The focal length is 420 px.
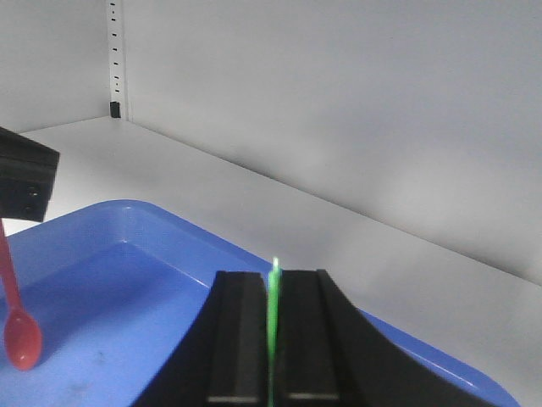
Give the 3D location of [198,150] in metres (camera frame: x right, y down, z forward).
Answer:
(-0.097, -0.053, 0.568)

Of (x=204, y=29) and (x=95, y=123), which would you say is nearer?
(x=204, y=29)

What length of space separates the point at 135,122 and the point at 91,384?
0.471m

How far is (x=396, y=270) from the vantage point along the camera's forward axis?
367 mm

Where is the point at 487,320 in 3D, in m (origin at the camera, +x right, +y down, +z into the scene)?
(0.166, 0.100, 0.323)

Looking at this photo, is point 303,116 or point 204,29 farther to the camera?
point 204,29

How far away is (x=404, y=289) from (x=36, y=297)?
0.275 metres

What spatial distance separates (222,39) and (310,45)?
0.396 feet

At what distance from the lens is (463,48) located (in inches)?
14.12

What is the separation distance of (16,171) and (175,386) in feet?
0.446

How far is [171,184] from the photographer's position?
0.469 meters

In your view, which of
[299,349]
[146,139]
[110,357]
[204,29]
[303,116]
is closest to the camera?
[299,349]

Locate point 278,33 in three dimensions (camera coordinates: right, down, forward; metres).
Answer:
(0.009, -0.169, 0.456)

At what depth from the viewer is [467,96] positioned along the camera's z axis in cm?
36.8

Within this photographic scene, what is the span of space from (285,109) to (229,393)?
43.1 cm

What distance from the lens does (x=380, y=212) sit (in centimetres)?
45.1

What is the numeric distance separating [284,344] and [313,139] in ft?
1.312

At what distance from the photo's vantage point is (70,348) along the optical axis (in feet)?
0.828

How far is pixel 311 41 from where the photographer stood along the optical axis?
0.437 meters

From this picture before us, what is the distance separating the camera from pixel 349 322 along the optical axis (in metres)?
0.090

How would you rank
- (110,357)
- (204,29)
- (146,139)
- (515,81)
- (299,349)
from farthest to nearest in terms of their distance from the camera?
1. (146,139)
2. (204,29)
3. (515,81)
4. (110,357)
5. (299,349)

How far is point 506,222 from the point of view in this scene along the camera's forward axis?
38.1 centimetres

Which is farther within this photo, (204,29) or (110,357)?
(204,29)
